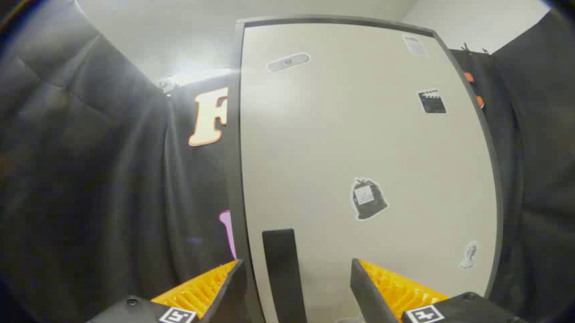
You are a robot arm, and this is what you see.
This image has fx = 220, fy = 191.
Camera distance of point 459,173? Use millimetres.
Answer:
around 222 millimetres
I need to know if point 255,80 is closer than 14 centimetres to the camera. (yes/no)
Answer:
no
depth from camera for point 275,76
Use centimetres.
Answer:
around 26.6 centimetres
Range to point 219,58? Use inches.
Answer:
around 77.4 inches
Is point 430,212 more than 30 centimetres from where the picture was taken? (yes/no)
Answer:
no
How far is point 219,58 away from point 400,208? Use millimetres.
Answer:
around 2328 millimetres
